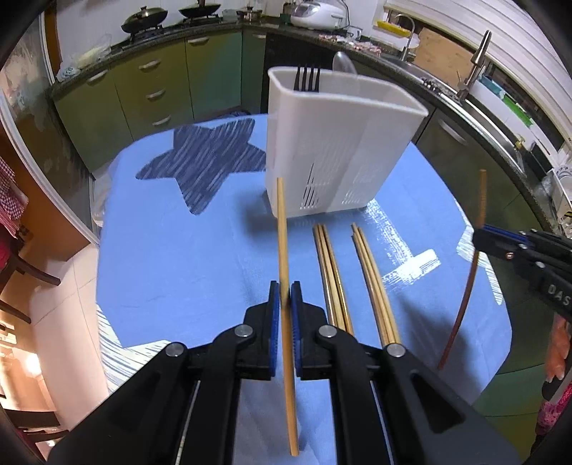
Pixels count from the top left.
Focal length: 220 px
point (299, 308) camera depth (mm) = 93
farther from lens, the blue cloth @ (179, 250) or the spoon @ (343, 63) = blue cloth
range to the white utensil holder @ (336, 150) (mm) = 176
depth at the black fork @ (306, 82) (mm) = 167
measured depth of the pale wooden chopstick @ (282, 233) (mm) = 143
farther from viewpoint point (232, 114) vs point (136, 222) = point (232, 114)
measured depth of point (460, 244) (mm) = 277
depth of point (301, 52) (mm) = 798
